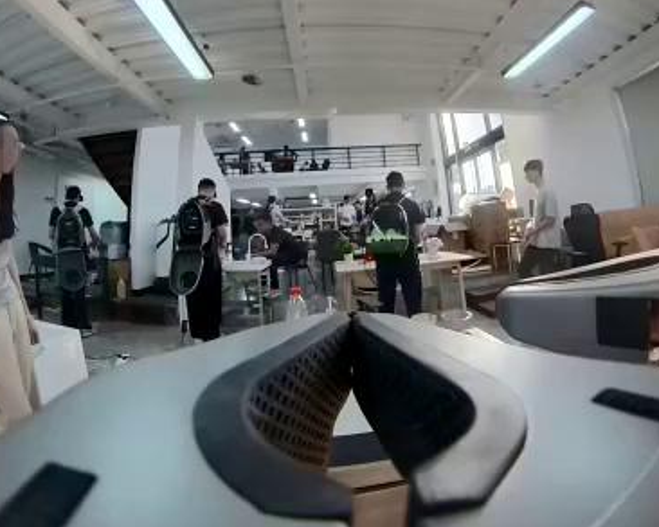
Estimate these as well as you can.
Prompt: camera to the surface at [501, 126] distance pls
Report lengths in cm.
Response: About 477.2 centimetres from the camera.

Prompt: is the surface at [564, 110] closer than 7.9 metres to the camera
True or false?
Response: True

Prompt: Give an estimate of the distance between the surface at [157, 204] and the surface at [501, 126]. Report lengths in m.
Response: Around 6.958 metres, point to point.

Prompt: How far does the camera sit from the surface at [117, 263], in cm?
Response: I'd say 390.9 centimetres.

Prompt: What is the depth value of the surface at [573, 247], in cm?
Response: It's about 294.4 centimetres away.

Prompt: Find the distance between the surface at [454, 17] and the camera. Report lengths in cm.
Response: Somewhere near 174.7 centimetres.

